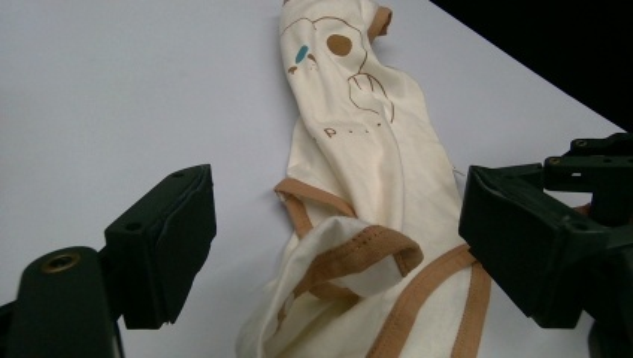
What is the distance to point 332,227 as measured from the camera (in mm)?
105

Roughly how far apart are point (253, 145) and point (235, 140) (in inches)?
0.49

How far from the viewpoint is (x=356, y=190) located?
0.192 metres

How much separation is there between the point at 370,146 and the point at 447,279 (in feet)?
0.315

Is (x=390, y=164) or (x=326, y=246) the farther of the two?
(x=390, y=164)

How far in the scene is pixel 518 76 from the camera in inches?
16.08

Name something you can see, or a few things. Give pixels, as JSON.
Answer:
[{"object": "cloth", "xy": [359, 224]}]

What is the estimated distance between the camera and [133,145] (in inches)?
7.81

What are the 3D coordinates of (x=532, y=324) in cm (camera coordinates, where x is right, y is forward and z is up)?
(12.7, 19.0, -8.6)

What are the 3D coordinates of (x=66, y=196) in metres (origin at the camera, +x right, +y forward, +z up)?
(-0.131, 0.168, -0.009)

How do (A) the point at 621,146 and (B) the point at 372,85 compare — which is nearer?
(A) the point at 621,146

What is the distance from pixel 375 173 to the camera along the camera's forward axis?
0.209 metres

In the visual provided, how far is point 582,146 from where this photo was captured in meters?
0.194

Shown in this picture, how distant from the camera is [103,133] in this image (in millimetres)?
199

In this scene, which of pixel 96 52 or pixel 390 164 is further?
pixel 96 52

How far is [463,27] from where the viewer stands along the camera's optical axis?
466mm

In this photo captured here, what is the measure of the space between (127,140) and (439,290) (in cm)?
20.8

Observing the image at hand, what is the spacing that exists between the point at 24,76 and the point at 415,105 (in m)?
0.296
